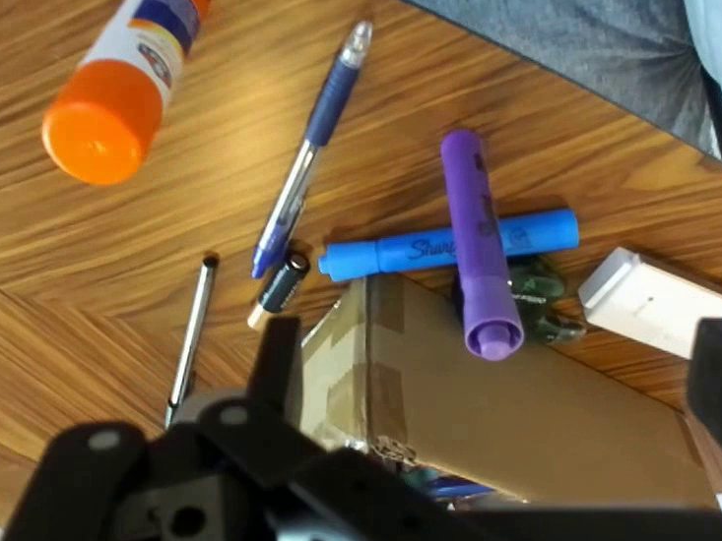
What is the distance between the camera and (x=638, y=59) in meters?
0.678

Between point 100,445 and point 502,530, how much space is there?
2.27 inches

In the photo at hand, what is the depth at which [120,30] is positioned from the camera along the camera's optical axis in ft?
0.711

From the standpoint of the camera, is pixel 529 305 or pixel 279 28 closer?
pixel 279 28

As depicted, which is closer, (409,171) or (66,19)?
(66,19)

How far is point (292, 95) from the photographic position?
0.965 ft

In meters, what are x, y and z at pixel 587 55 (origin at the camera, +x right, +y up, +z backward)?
(0.217, 0.206, -0.690)

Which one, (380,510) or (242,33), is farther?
(242,33)

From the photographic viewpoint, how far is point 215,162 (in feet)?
1.039

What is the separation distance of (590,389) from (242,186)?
21.7 cm

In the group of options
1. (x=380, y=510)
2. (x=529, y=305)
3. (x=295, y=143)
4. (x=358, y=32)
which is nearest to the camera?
(x=380, y=510)

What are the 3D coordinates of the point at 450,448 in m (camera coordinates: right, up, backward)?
(0.037, -0.074, -0.300)

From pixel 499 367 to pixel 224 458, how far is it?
266 mm

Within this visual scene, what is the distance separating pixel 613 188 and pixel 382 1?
0.445ft

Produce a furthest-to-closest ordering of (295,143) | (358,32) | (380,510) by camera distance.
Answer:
(295,143) > (358,32) > (380,510)

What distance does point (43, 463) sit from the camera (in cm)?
10.2

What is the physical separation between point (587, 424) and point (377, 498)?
306mm

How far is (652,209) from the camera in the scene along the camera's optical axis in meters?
0.332

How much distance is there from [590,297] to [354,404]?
0.138m

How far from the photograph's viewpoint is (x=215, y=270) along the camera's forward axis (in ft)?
1.168

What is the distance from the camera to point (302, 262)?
34.7cm

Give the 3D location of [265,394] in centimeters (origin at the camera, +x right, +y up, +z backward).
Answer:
(-1.6, -2.1, -12.5)

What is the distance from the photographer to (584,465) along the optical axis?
0.345m
